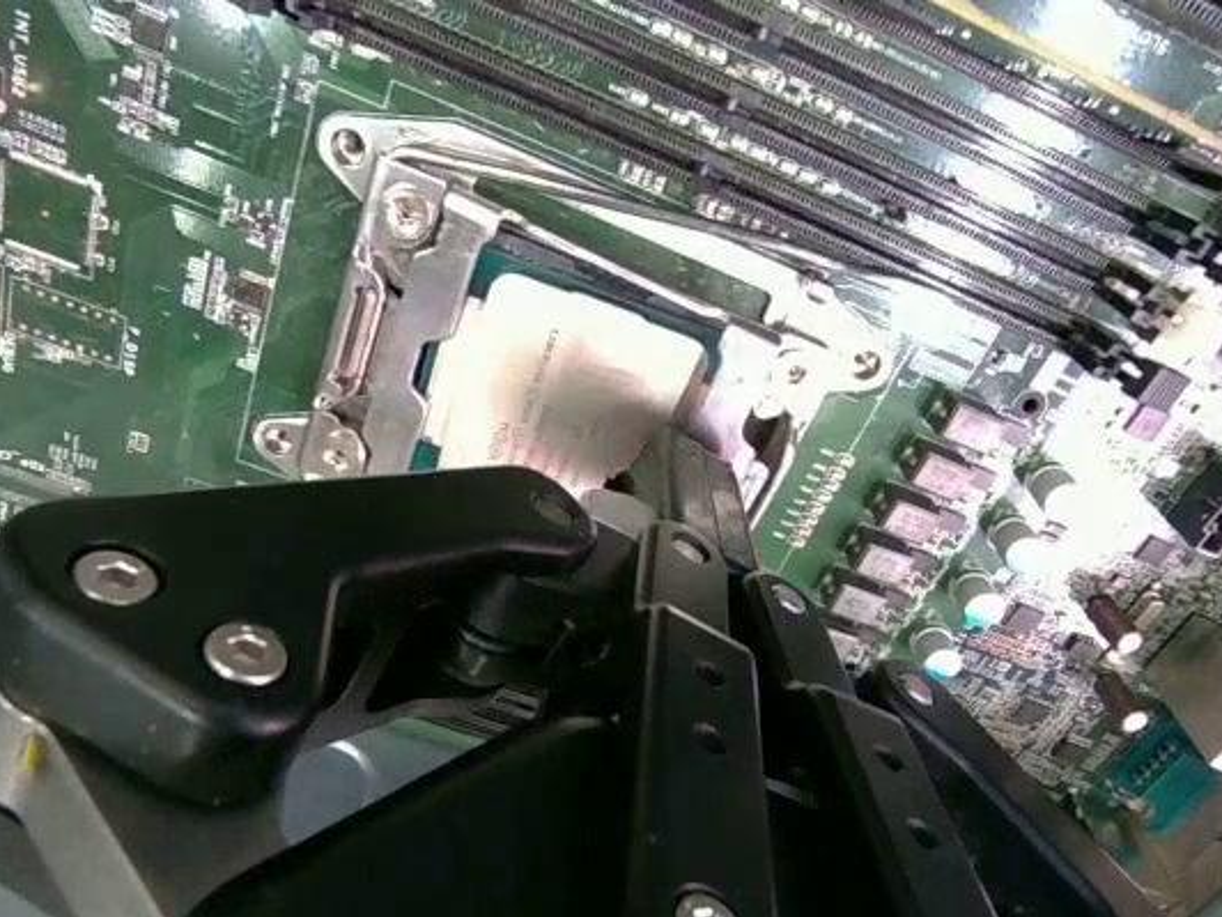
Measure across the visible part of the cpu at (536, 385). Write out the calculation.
Physical size ~ 4.1 cm
Edge pixels: (439, 356), (663, 425)
Apparent size = sqrt((663 - 439)**2 + (425 - 356)**2) = 234 px
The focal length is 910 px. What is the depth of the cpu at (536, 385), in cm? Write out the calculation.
Distance from the camera = focal length * physical size / apparent size = 910 * 4.1 / 234 = 15.9 cm
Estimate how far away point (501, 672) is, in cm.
11.3
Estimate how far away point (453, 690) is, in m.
0.11
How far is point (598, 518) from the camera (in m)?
0.13
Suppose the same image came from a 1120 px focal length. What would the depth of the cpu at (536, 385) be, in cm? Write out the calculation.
Distance from the camera = focal length * physical size / apparent size = 1120 * 4.1 / 234 = 19.6 cm
